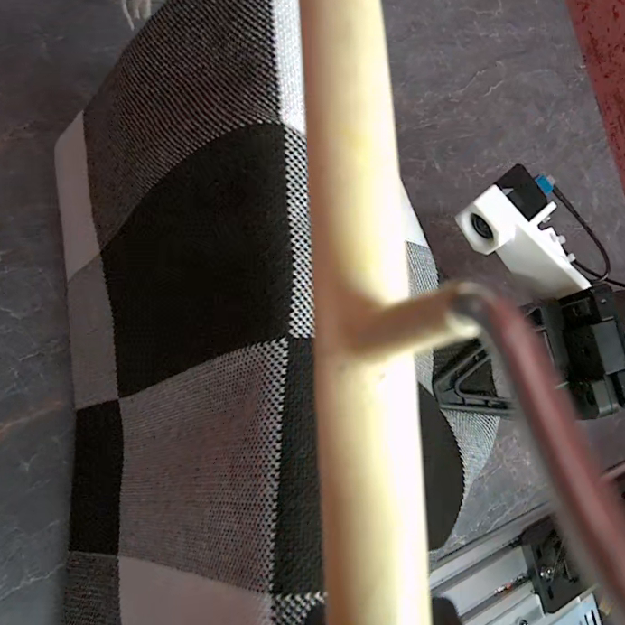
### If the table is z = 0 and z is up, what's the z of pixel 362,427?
37.9 cm.

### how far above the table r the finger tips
35.0 cm.

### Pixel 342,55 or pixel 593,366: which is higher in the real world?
Pixel 342,55.

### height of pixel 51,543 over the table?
0.0 cm.

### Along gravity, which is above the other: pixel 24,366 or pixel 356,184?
Pixel 356,184.

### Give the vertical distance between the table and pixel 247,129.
26.4 cm.

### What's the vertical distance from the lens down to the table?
43.9 cm.

